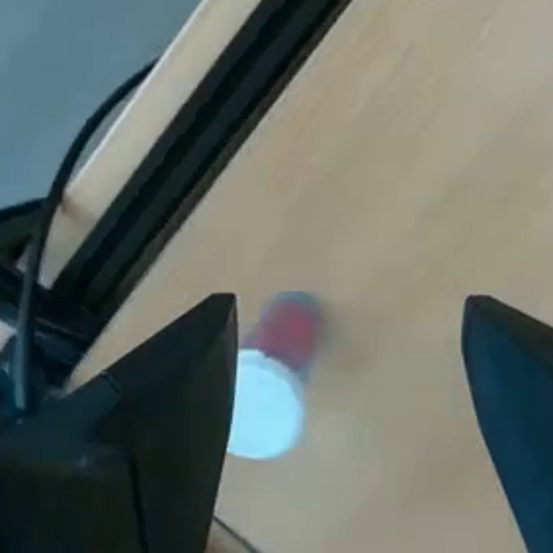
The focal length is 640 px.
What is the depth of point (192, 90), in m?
0.248
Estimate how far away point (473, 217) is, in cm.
20.2
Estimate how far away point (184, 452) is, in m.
0.074
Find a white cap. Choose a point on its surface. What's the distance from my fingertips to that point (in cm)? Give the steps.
Where the fingertips would meet: pixel (353, 321), depth ≈ 11.0 cm
White cap: pixel (270, 403), depth ≈ 15.7 cm
Forward = object depth − fingertip depth = 15.7 − 11.0 = 4.7 cm
Right of the fingertips ≈ -1.6 cm
Down from the fingertips ≈ 2.9 cm
Distance = √(forward² + right² + down²) = √(4.7² + (-1.6)² + 2.9²) = 5.7 cm
